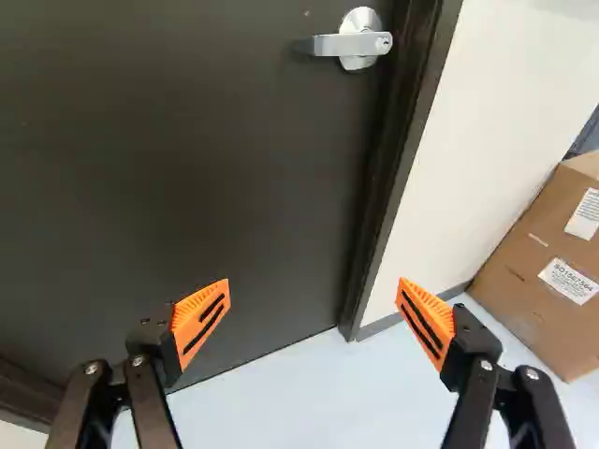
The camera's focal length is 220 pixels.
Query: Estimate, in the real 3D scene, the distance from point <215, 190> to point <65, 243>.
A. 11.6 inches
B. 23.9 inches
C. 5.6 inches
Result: A. 11.6 inches
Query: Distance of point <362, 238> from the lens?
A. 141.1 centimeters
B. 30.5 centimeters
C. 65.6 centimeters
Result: C. 65.6 centimeters
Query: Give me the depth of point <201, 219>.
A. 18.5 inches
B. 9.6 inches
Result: A. 18.5 inches
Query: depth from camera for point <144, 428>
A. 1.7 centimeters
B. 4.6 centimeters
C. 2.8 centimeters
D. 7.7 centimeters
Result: D. 7.7 centimeters
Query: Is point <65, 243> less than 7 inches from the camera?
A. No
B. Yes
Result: A. No
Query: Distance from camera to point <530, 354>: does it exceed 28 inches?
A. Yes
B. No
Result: A. Yes
